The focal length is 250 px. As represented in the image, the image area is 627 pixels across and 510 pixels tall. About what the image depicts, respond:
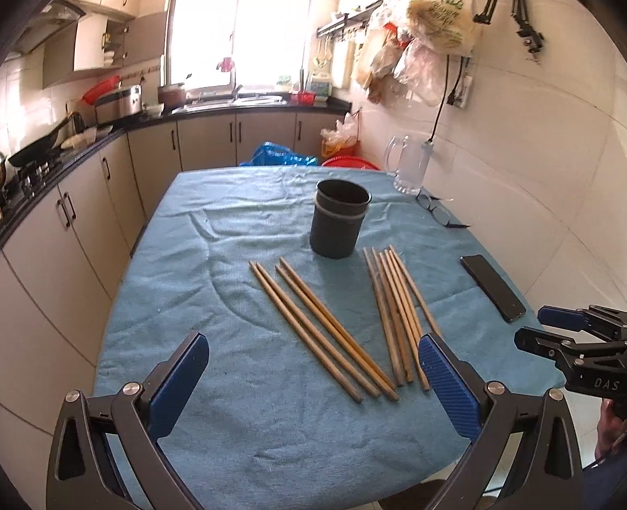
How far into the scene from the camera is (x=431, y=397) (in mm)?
217

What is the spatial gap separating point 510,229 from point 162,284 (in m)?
0.768

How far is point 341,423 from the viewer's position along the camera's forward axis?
0.642 ft

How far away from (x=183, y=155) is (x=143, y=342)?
4.727 ft

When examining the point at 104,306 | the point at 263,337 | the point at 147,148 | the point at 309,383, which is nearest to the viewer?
the point at 309,383

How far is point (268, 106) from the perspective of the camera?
1268 mm

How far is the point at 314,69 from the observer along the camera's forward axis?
1.482m

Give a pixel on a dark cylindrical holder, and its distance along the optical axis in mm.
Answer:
(339, 218), 333 mm

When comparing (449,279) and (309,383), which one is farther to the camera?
(449,279)

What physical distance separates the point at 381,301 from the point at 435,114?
0.769 m

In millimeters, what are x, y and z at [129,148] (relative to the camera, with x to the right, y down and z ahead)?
(-1162, -688, 1142)

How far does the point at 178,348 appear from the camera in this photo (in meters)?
0.088

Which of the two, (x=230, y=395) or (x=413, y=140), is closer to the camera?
(x=230, y=395)

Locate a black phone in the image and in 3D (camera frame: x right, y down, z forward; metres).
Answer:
(492, 287), at (0.324, 0.056, 0.360)

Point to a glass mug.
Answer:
(409,165)

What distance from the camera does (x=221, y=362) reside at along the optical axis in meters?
0.233

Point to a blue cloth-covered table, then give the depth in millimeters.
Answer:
(236, 429), 179 millimeters

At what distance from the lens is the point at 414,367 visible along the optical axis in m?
0.249

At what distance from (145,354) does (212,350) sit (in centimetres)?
8.3

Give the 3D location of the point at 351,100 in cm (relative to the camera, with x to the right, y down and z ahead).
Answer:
(23.8, -96.9, 132.5)

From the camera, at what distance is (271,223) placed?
0.440m
